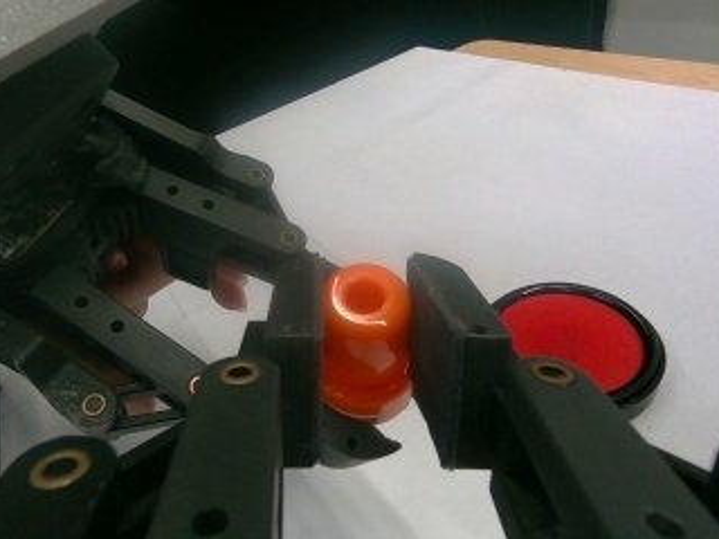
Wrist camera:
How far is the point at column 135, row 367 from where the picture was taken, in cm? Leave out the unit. 10.4
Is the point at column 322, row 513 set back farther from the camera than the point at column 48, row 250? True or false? true
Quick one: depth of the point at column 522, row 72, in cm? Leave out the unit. 45.8
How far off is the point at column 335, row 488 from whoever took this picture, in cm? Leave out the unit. 18.2
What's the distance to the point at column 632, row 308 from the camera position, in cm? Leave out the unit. 20.5
